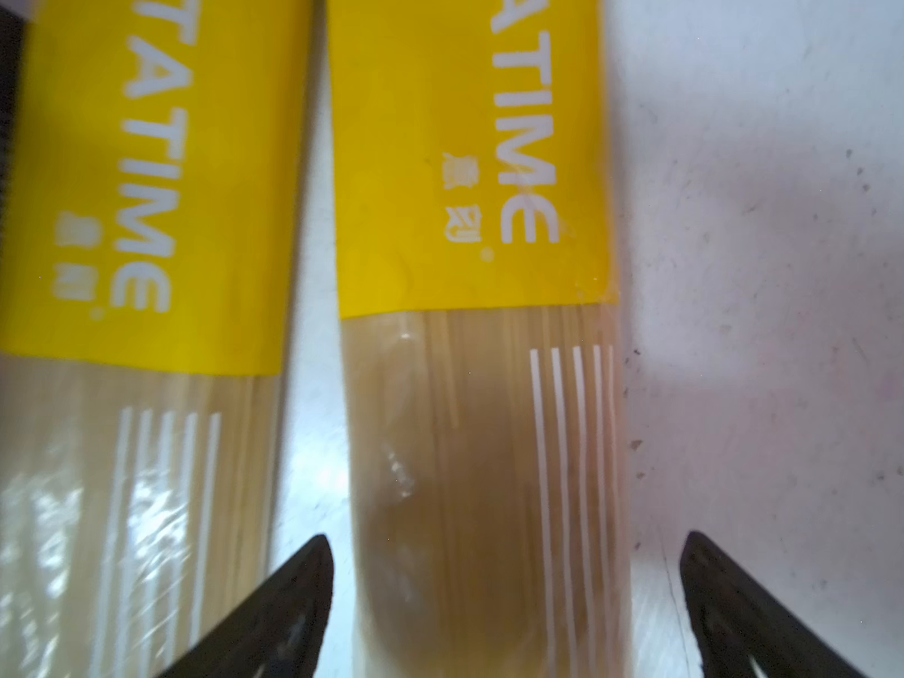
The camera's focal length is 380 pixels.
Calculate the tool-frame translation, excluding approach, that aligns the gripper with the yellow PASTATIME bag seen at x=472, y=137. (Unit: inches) Left by 0.2 in, then up by 3.4 in.
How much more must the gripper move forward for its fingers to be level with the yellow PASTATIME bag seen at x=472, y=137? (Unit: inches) 2.0 in.
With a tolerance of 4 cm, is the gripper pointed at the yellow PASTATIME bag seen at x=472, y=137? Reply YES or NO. NO
